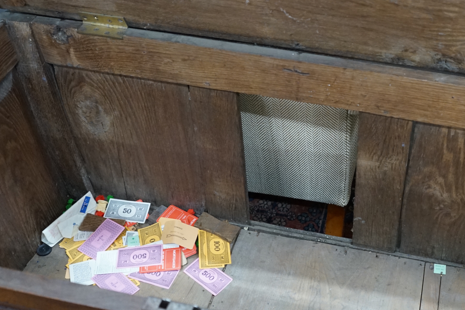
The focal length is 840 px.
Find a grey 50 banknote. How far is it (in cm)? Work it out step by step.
Pixel: (127, 210)
Opposite edges: (105, 208), (148, 212)
Apparent span = √((148 − 105)² + (212 − 208)²) = 43 px
Real span ≈ 9.1 cm
Depth = focal length × real span ÷ apparent span = 840 × 9.1 ÷ 43 = 177.8 cm
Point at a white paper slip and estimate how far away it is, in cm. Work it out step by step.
Pixel: (68, 215)
Opposite edges: (44, 241), (93, 197)
Apparent span = √((93 − 44)² + (241 − 197)²) = 66 px
Real span ≈ 14.2 cm
Depth = focal length × real span ÷ apparent span = 840 × 14.2 ÷ 66 = 180.7 cm
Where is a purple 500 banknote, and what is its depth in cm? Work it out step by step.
Pixel: (156, 278)
Opposite edges: (127, 275), (175, 279)
Apparent span = √((175 − 127)² + (279 − 275)²) = 48 px
Real span ≈ 9.6 cm
Depth = focal length × real span ÷ apparent span = 840 × 9.6 ÷ 48 = 168.0 cm
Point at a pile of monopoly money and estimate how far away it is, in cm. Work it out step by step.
Pixel: (140, 244)
Opposite edges: (41, 236), (229, 253)
Apparent span = √((229 − 41)² + (253 − 236)²) = 189 px
Real span ≈ 39.2 cm
Depth = focal length × real span ÷ apparent span = 840 × 39.2 ÷ 189 = 174.2 cm
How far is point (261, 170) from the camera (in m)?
1.889
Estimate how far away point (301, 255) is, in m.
1.739
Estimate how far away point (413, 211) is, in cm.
166.2
